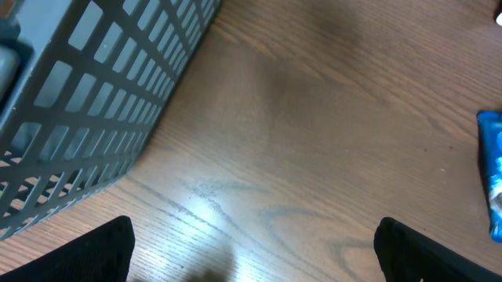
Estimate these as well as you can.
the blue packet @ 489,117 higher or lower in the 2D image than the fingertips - Higher.
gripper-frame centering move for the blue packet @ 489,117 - Right: 35 cm, down: 6 cm.
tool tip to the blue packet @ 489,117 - 45 cm.
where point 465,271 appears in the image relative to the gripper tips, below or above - Below.
